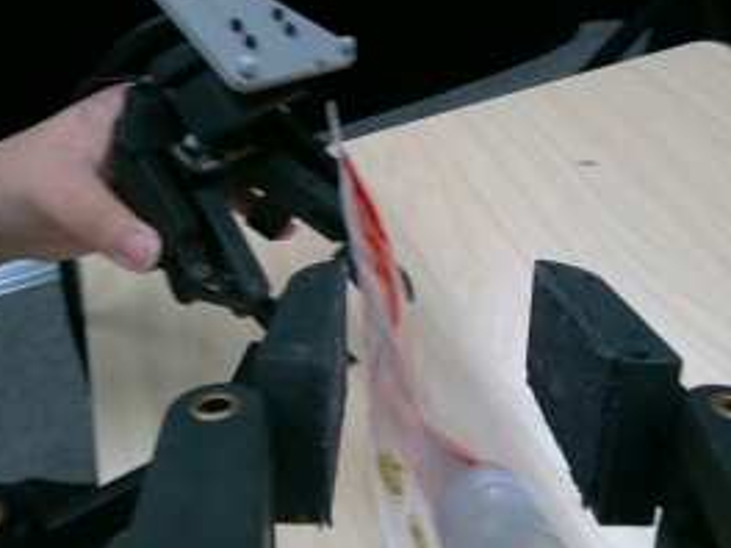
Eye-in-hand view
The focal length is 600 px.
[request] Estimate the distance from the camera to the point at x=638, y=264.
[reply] 389 mm
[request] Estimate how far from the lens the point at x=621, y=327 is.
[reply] 78 mm
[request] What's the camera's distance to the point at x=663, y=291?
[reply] 373 mm
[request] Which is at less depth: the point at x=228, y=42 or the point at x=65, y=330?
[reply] the point at x=228, y=42
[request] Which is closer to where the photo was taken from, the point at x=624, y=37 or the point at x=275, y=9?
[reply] the point at x=275, y=9
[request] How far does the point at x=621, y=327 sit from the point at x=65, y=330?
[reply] 1259 mm
